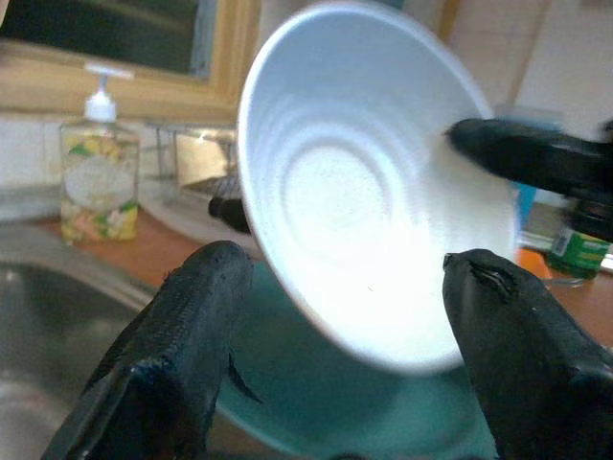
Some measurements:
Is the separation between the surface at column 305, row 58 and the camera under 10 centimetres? nope
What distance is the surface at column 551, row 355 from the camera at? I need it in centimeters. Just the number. 6.1
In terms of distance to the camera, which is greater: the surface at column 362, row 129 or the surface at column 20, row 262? surface at column 20, row 262
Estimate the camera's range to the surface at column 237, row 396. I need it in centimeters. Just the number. 20.2
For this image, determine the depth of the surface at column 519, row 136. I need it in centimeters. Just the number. 20.9
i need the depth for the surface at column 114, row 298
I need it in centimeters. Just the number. 33.2
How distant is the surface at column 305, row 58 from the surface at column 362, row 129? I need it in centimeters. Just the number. 6.2
